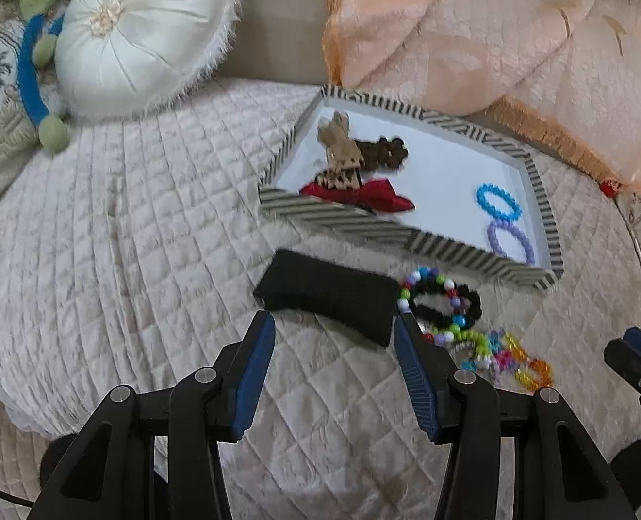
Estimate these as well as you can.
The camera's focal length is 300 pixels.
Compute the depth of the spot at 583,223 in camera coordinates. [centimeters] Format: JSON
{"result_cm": 34}
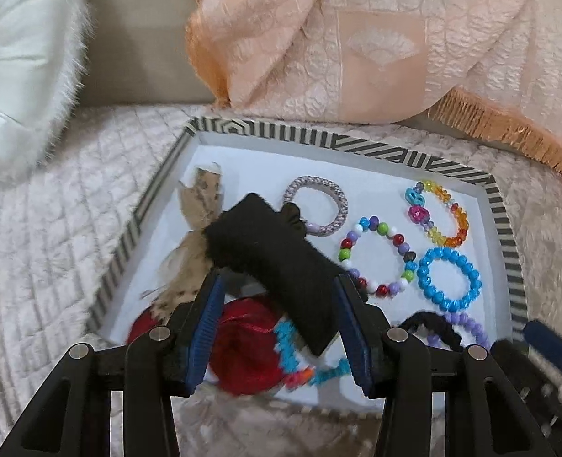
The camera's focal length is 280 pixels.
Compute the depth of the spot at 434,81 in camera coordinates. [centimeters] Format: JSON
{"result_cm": 25}
